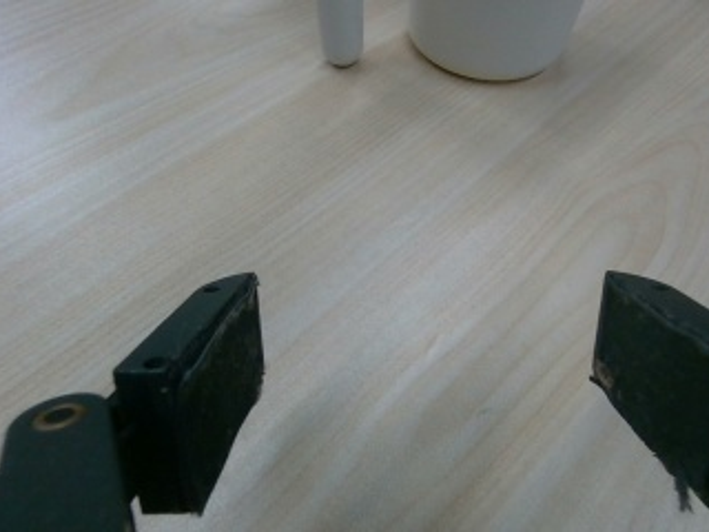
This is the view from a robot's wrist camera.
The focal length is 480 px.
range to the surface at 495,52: 18.6cm.
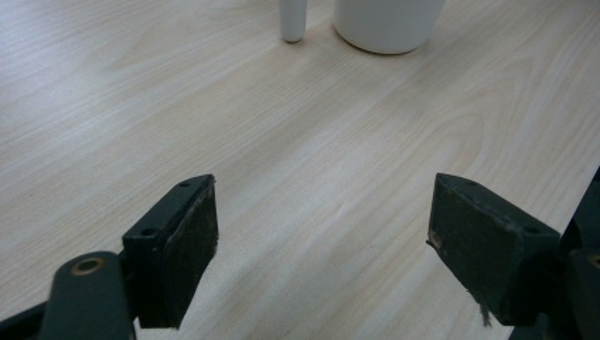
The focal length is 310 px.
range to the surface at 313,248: 13.3cm.
